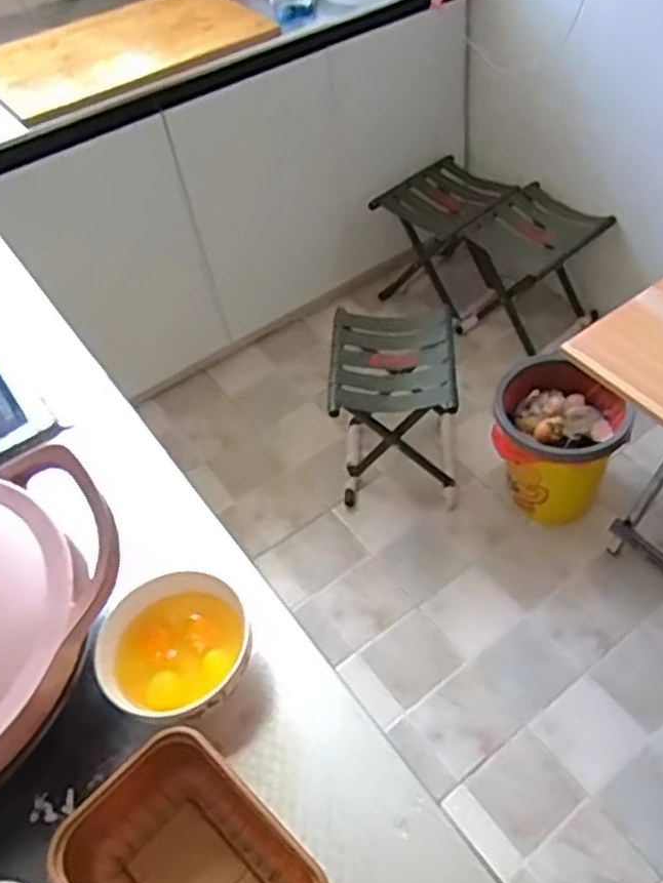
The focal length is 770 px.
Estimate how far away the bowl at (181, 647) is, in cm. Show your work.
Endpoints: (94, 646), (251, 645)
Actual size ≈ 13.8 cm
Size in pixels = √((251 - 94)² + (646 - 645)²) = 157 px
Depth = focal length · actual size / size in pixels = 770 · 13.8 / 157 = 67.7 cm
